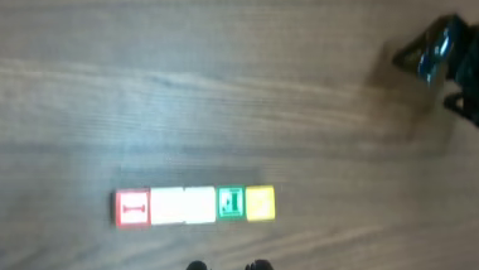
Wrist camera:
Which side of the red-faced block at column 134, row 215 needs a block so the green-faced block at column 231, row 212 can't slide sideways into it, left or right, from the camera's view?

right

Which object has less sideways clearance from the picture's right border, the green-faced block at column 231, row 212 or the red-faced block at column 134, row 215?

the green-faced block

